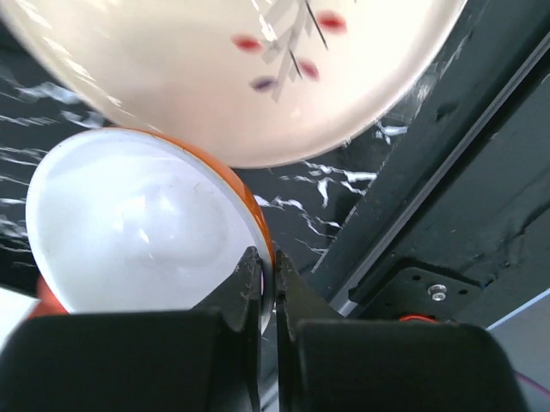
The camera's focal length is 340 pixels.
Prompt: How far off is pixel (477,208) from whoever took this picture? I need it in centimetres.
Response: Maybe 21.2 centimetres.

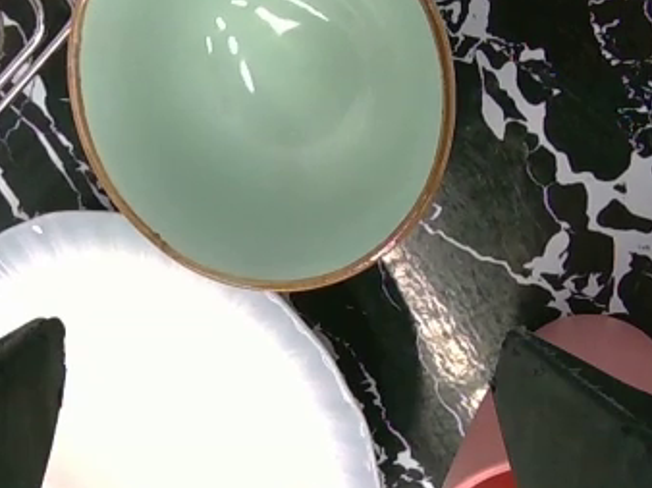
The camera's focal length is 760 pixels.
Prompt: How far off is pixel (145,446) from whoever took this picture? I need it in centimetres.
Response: Maybe 33.9 centimetres.

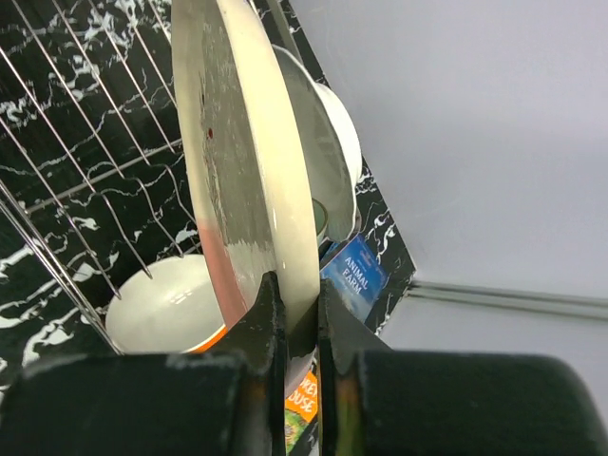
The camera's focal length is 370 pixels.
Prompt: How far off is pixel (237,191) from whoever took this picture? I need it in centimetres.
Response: Maybe 20.2 centimetres.

